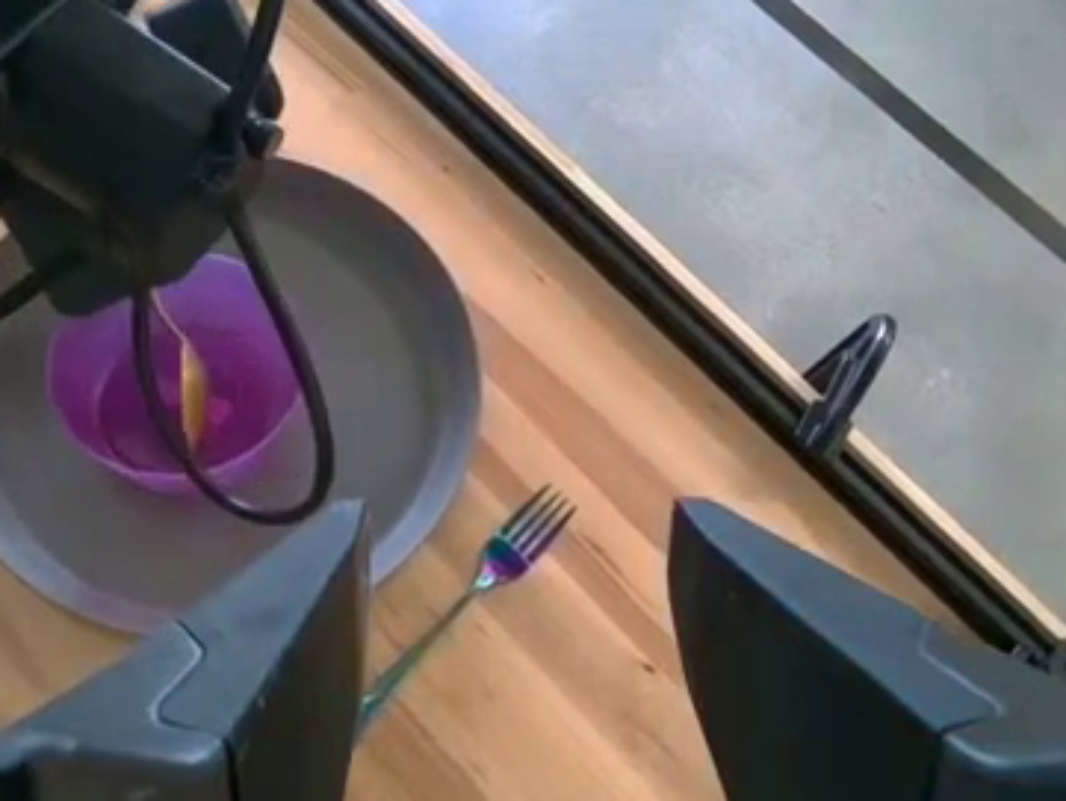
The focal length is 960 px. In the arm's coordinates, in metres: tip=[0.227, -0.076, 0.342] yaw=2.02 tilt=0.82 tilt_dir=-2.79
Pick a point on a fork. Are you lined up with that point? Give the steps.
Fork: pixel (530, 530)
Spot straight below the gripper: (371, 767)
Error right in the picture ≈ 0.076 m
Error up in the picture ≈ 0.113 m
Picture right, in the arm's axes = (cos(yaw), sin(yaw)) = (cos(2.02), sin(2.02)) = (-0.434, 0.901)
Picture up, in the arm's axes = (-sin(yaw), cos(yaw)) = (-0.901, -0.434)
Move = error right * picture right + error up * picture up = 0.076 * (-0.434, 0.901) + 0.113 * (-0.901, -0.434) = (-0.135, 0.019) m
Goal = tip + move = (0.227, -0.076) + (-0.135, 0.019) = (0.092, -0.057) m
Distance to move = sqrt((-0.135)^2 + 0.019^2) = 0.136 m
Lined up (within 0.02 m)? 0.136 >= 0.02, so no
